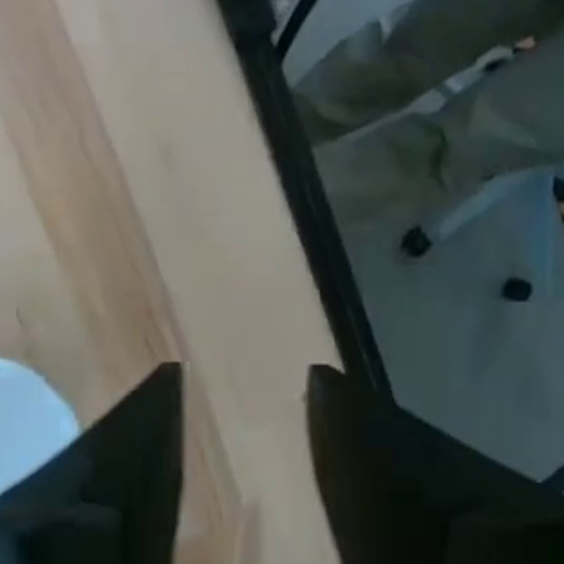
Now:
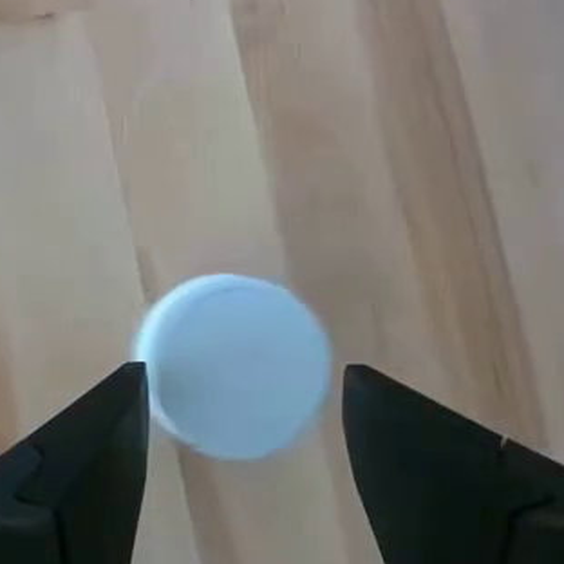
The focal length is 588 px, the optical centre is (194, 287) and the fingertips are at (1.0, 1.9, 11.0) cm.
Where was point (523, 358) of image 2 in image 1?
[177, 333]
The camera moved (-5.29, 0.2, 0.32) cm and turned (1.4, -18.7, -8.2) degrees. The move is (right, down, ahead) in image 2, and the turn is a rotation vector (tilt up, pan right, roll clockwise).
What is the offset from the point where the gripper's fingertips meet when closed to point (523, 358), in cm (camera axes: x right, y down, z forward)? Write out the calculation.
Same point in image 1: (177, 333)
Lens distortion: small
Corrected for the turn = (177, 333) rotated by (-1.4, 18.7, 8.2) degrees = (366, 361)
Shift in x = 366 - 523 = -157 px
Pixels from centre = 366 - 194 = 172 px
Depth = (focal length · move right - pixels from centre · move ahead) / shift = (588 · (-5.29) - 172 · 0.32) / (-157) = (-3110.52 - 55.04) / (-157) = -3165.56 / (-157) = 20.2 cm
Right of the camera = (x - centre x) · depth / focal length = (523 - 194) · 20.2 / 588 = 11.3 cm
Down from the camera = (y - centre y) · depth / focal length = (358 - 287) · 20.2 / 588 = 2.4 cm
From the fingertips = (right, down, depth) - fingertips = (11.3, 2.4, 20.2) - (1.0, 1.9, 11.0) = (10.3, 0.5, 9.2) cm
If I closed now, would that point be between the fingertips? no
